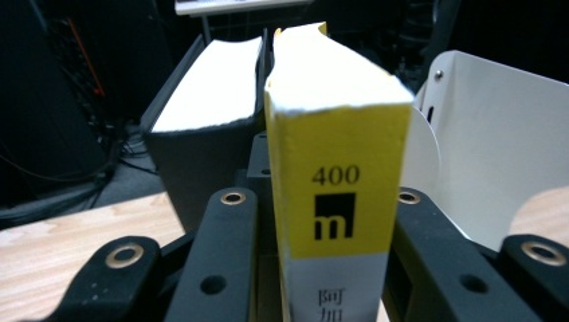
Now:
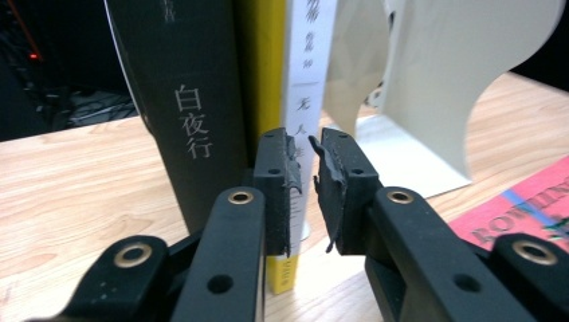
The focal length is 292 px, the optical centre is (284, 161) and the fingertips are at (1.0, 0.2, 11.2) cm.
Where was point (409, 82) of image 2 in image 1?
[451, 164]
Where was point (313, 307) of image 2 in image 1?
out of view
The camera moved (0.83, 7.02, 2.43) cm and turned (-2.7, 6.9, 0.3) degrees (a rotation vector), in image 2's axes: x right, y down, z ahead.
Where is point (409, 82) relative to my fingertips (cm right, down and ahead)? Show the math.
In image 1: (451, 164)
Lens distortion: small
Without the rotation = (451, 164) rotated by (2.7, -6.9, -0.3) degrees = (407, 150)
Shift in y = 150 - 82 = 68 px
Pixels from centre = 150 - 161 = -11 px
Depth = (focal length × move down - pixels from centre × move ahead) / shift = (292 × 7.02 - (-11) × 2.43) / 68 = (2049.84 - (-26.73)) / 68 = 2076.57 / 68 = 30.5 cm
Right of the camera = (x - centre x) × depth / focal length = (409 - 284) × 30.5 / 292 = 13.1 cm
Down from the camera = (y - centre y) × depth / focal length = (82 - 161) × 30.5 / 292 = -8.3 cm
From the fingertips = (right, down, depth) - fingertips = (13.1, -8.3, 30.5) - (1.0, 0.2, 11.2) = (12.1, -8.5, 19.3) cm
Between the fingers? no
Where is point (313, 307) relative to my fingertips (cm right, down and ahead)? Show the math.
In image 1: out of view, so can't triangulate
Estimated depth ≈ 17.8 cm
Right of the camera = (x - centre x) × depth / focal length = (313 - 284) × 17.8 / 292 = 1.8 cm
Down from the camera = (y - centre y) × depth / focal length = (307 - 161) × 17.8 / 292 = 8.9 cm
From the fingertips = (right, down, depth) - fingertips = (1.8, 8.9, 17.8) - (1.0, 0.2, 11.2) = (0.8, 8.7, 6.6) cm
Between the fingers? no
